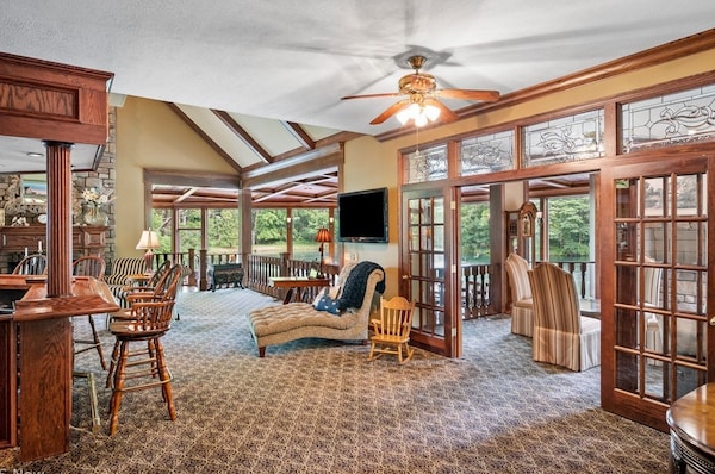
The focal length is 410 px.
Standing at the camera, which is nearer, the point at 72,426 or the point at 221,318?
the point at 72,426

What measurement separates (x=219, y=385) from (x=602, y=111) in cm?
411

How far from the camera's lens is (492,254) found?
7.24 meters

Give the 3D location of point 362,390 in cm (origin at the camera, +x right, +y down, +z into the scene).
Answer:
(5, 138, 373)

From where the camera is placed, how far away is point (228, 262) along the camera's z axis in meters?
11.1

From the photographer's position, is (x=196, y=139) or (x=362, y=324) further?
(x=196, y=139)

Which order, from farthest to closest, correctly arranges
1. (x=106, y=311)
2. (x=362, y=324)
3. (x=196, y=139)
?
(x=196, y=139), (x=362, y=324), (x=106, y=311)

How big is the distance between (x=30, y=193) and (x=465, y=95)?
845 cm

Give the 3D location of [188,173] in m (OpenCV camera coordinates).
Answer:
(-3.95, -1.49, 9.59)

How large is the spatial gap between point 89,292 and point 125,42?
2016 millimetres

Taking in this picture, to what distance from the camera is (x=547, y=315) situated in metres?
4.60

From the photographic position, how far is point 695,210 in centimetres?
285

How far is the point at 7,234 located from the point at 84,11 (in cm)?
699

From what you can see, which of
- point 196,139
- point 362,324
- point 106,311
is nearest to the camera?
point 106,311

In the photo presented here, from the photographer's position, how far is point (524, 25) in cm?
262

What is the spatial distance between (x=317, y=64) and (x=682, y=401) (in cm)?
301

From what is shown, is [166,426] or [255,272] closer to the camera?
[166,426]

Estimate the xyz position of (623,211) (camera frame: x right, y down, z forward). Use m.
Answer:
(2.08, -0.20, 3.23)

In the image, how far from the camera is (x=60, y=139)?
2964 mm

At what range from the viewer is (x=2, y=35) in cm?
262

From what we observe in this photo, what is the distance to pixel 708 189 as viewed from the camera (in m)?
2.75

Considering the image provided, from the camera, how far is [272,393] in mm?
3644

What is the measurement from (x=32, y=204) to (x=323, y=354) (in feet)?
22.1
